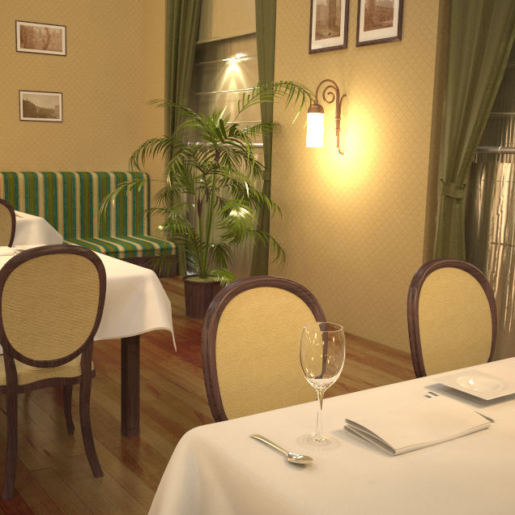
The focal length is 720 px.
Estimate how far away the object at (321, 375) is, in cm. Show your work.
Opposite edges: (323, 322), (320, 450)
Actual span ≈ 24.3 cm
Apparent span = √((323 - 320)² + (450 - 322)²) = 128 px
Distance = focal length × actual span / apparent span = 720 × 24.3 / 128 = 136.7 cm
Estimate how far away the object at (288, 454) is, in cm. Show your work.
Opposite edges: (249, 435), (311, 462)
Actual span ≈ 12.6 cm
Apparent span = √((311 - 249)² + (462 - 435)²) = 68 px
Distance = focal length × actual span / apparent span = 720 × 12.6 / 68 = 133.4 cm
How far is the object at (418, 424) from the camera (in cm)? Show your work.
Opposite edges: (345, 425), (490, 422)
Actual span ≈ 29.4 cm
Apparent span = √((490 - 345)² + (425 - 422)²) = 145 px
Distance = focal length × actual span / apparent span = 720 × 29.4 / 145 = 146.0 cm
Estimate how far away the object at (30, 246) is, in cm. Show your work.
Opposite edges: (12, 247), (45, 245)
Actual span ≈ 17.0 cm
Apparent span = √((45 - 12)² + (247 - 245)²) = 33 px
Distance = focal length × actual span / apparent span = 720 × 17.0 / 33 = 370.9 cm
